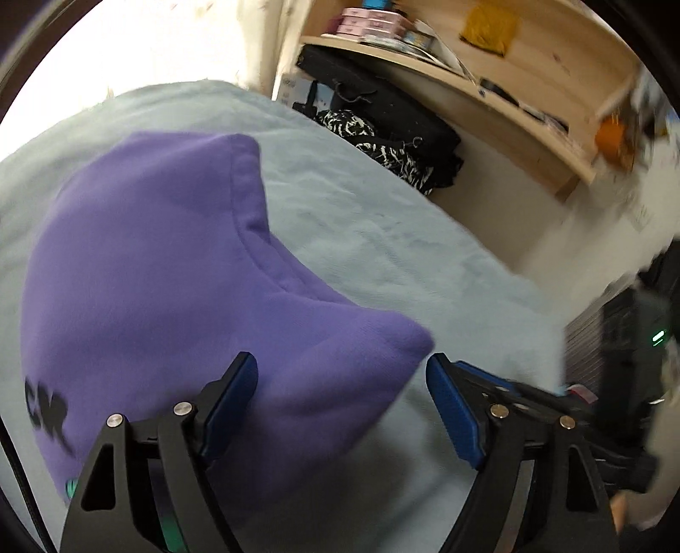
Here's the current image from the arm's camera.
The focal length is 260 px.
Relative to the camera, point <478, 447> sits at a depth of 5.8 cm.
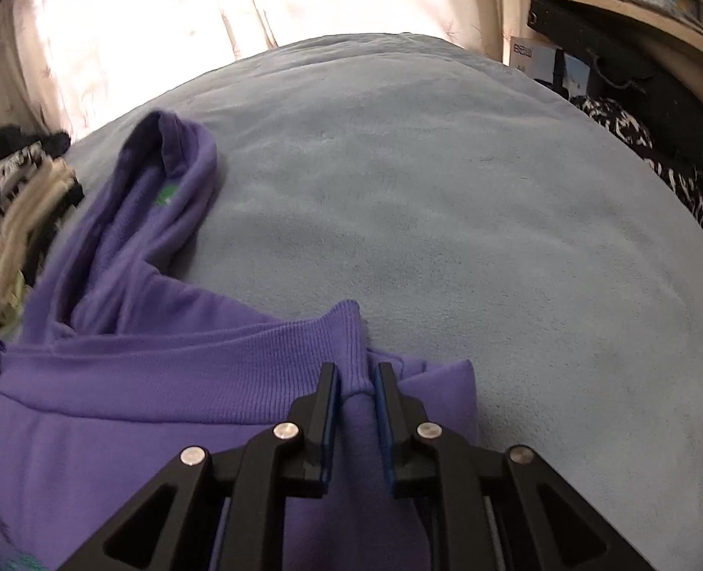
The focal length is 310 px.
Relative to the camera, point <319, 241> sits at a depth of 19.7 cm.
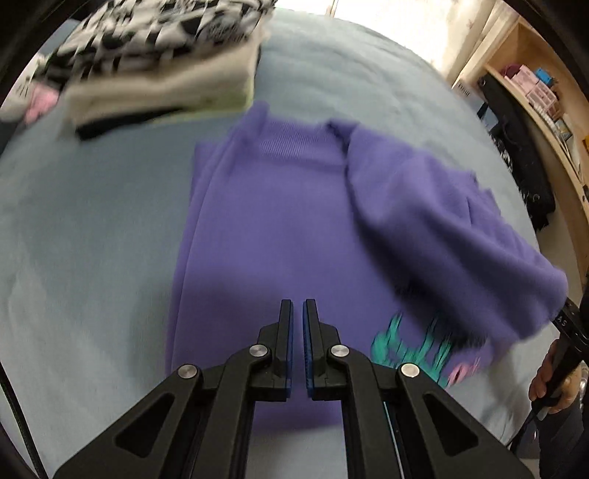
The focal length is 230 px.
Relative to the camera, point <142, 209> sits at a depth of 17.1 cm.
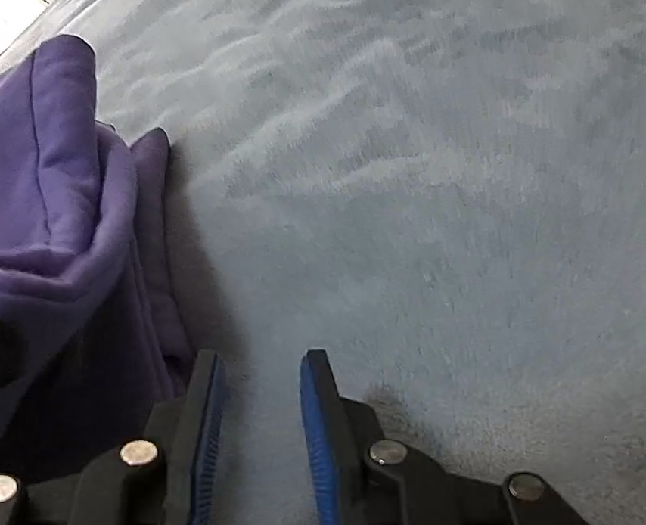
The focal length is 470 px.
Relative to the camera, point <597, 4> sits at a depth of 22.5 cm.
